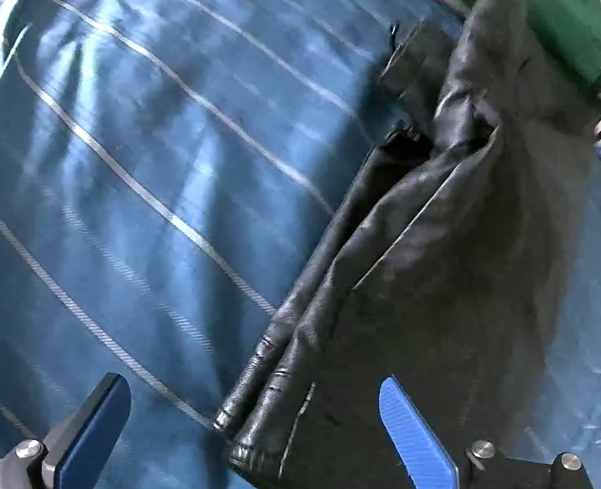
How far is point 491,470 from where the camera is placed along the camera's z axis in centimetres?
6.0

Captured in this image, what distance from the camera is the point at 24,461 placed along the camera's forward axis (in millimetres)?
46

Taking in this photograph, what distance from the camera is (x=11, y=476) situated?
41 millimetres

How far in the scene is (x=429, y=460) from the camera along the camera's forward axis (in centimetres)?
7.2

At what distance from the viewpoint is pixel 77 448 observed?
58mm

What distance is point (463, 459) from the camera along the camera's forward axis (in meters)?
0.07
